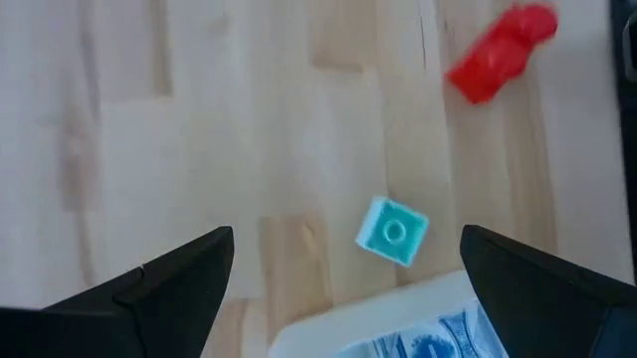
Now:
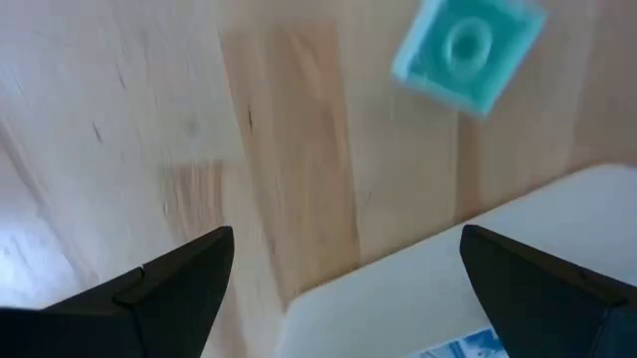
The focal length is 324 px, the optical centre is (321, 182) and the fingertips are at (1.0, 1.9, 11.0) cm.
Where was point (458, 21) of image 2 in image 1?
[388, 221]
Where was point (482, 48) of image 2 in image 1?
[402, 233]
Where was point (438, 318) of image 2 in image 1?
out of view
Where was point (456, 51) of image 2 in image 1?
[389, 234]
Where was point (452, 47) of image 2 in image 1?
[387, 232]
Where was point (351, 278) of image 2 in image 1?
out of view
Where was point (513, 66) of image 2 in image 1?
[418, 242]
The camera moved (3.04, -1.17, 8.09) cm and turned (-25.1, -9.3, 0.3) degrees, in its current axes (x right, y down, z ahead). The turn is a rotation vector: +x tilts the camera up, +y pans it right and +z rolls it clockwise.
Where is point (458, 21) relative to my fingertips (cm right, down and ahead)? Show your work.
In image 1: (388, 221)
Lens distortion: too large to triangulate
Depth by eye ~ 9.5 cm
Right of the camera = (x - centre x) * depth / focal length = (458 - 321) * 9.5 / 324 = 4.0 cm
Down from the camera = (y - centre y) * depth / focal length = (21 - 182) * 9.5 / 324 = -4.7 cm
From the fingertips = (right, down, depth) - fingertips = (4.0, -4.7, 9.5) - (1.0, 1.9, 11.0) = (3.0, -6.6, -1.5) cm
If I closed now, would that point be between the fingertips? no
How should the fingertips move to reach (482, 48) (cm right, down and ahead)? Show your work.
In image 1: (402, 233)
Lens distortion: small
With the camera's turn undone = (402, 233) rotated by (25.1, 9.3, -0.3) degrees = (465, 86)
Parallax in y = 86 - 48 = 38 px
Pixels from centre = 86 - 182 = -96 px
Depth = (focal length * move down - pixels from centre * move ahead) / parallax = (324 * (-1.17) - (-96) * 8.09) / 38 = (-379.08 - (-776.64)) / 38 = 397.56 / 38 = 10.5 cm
Right of the camera = (x - centre x) * depth / focal length = (482 - 321) * 10.5 / 324 = 5.2 cm
Down from the camera = (y - centre y) * depth / focal length = (48 - 182) * 10.5 / 324 = -4.3 cm
From the fingertips = (right, down, depth) - fingertips = (5.2, -4.3, 10.5) - (1.0, 1.9, 11.0) = (4.2, -6.2, -0.5) cm
If I closed now, would that point be between the fingertips? no
